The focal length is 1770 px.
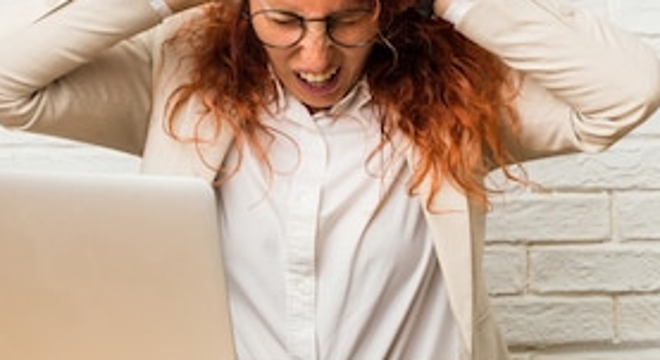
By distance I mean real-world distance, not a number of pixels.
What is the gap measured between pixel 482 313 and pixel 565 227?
48cm

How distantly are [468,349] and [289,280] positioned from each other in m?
0.25

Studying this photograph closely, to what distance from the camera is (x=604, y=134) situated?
7.78 feet

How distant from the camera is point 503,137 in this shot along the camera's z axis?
8.04ft

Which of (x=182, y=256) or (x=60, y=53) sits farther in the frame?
(x=60, y=53)

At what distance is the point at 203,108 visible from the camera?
2354mm

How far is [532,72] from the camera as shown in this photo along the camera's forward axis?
7.61ft

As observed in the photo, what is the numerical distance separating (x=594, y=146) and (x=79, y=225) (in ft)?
3.53

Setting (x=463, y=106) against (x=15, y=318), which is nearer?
(x=15, y=318)

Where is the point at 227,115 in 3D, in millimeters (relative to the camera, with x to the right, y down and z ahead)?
(-135, -85, 2337)

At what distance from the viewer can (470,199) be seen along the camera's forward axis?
2.32 m

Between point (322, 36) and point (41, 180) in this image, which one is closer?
point (41, 180)

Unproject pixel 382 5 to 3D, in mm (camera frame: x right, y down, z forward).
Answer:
(64, -213, 2162)

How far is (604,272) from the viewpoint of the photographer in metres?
2.81

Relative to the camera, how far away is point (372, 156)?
234 cm

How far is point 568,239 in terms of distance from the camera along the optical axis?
2.81m

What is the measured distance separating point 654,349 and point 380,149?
2.52ft

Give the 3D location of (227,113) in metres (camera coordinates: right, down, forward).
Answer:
(-0.13, -0.09, 2.34)

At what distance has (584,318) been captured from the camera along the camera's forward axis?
9.27ft

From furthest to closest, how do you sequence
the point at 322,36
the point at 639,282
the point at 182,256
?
1. the point at 639,282
2. the point at 322,36
3. the point at 182,256

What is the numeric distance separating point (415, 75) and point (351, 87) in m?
0.09

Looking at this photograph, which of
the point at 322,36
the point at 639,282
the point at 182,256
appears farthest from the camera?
the point at 639,282

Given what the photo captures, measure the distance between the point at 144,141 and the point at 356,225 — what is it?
38 cm
